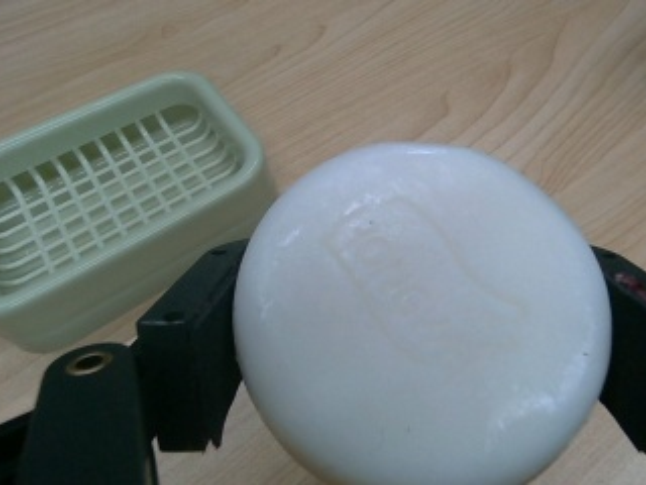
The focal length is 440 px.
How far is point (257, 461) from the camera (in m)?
0.151
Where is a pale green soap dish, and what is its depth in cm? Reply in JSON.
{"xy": [87, 207], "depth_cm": 18.7}
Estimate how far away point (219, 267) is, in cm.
8.0
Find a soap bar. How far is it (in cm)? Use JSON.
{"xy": [424, 308], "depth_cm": 6.7}
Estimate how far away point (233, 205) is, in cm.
17.4
